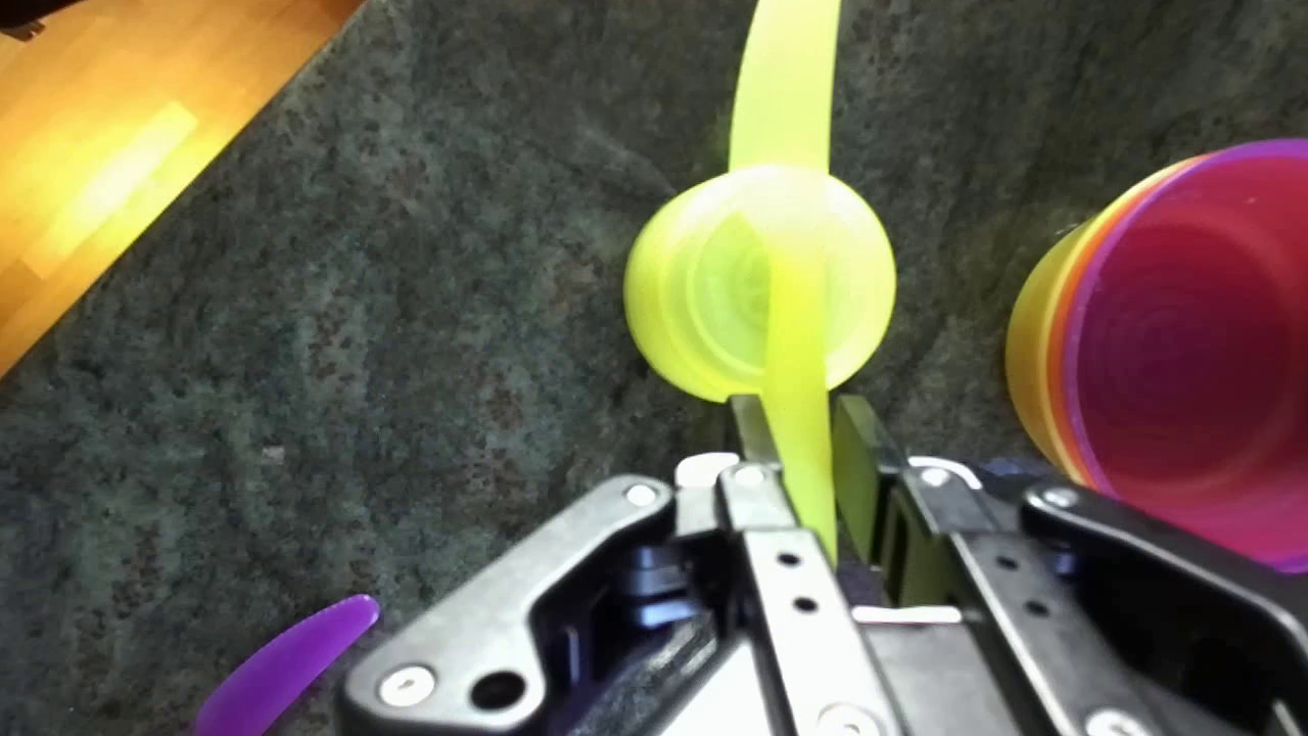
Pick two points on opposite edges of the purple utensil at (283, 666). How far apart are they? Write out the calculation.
Actual size ≈ 2.1 cm
Opposite edges: (264, 646), (305, 688)
Size in the image = √((305 - 264)² + (688 - 646)²) = 59 px
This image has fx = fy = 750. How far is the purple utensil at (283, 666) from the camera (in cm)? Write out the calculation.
Depth = focal length · actual size / size in the image = 750 · 2.1 / 59 = 26.7 cm
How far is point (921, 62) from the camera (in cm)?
25.5
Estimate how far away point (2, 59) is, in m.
1.112
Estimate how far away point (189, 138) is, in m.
1.121
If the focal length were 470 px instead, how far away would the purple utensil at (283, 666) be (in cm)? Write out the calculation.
Depth = focal length · actual size / size in the image = 470 · 2.1 / 59 = 16.7 cm
